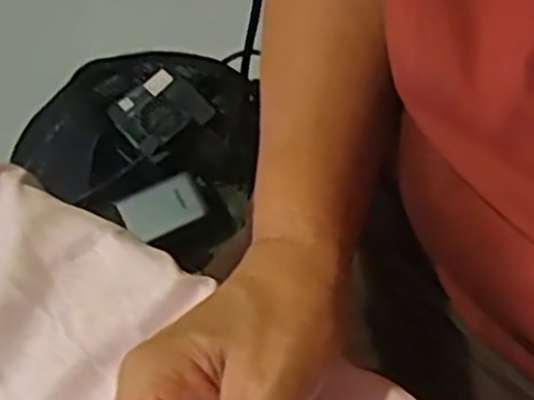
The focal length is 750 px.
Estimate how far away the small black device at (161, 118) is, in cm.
71.0
